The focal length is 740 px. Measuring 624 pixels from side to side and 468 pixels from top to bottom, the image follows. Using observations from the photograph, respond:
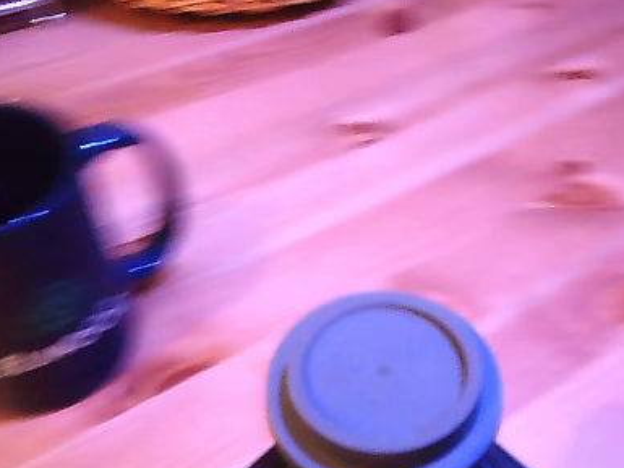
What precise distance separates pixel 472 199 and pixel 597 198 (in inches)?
2.71

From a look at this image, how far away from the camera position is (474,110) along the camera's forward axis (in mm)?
462

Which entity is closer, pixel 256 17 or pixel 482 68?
pixel 482 68

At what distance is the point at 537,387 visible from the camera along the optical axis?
0.30 meters

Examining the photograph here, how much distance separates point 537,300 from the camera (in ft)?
1.12

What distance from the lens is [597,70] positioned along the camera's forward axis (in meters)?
0.50

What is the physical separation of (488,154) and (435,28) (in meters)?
0.15

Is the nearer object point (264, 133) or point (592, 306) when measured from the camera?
point (592, 306)

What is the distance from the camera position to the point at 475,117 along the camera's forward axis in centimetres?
45.6

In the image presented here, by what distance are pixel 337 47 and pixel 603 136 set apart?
0.19 metres

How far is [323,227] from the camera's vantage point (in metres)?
0.38

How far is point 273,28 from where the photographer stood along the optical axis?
537mm

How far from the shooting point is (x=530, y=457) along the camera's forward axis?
280 mm

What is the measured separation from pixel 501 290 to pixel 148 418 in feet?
0.56

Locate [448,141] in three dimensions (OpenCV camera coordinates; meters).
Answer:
(0.081, -0.055, 0.437)

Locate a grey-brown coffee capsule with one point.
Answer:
(384, 394)

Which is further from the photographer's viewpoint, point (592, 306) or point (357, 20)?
point (357, 20)

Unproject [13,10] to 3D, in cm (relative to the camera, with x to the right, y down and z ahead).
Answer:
(-20.0, -15.0, 52.0)
